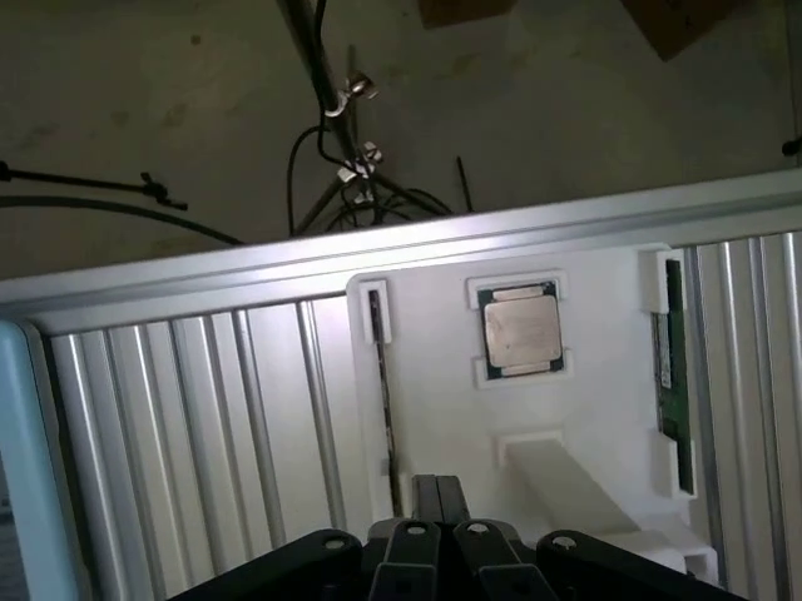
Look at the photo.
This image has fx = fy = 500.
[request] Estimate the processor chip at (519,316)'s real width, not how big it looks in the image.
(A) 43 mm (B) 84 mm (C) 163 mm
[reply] (A)
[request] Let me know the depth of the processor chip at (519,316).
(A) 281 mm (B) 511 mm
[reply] (A)
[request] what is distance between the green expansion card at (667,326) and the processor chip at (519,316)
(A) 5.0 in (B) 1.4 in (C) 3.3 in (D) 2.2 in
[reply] (C)
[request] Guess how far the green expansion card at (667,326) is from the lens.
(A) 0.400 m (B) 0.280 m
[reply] (B)
